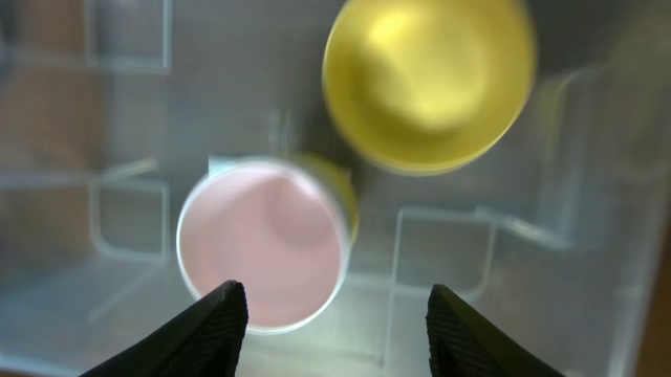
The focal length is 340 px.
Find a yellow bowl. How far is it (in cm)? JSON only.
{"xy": [430, 67], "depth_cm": 23.5}
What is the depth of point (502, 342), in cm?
6.5
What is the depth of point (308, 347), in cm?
30.6
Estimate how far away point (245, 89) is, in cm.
28.1
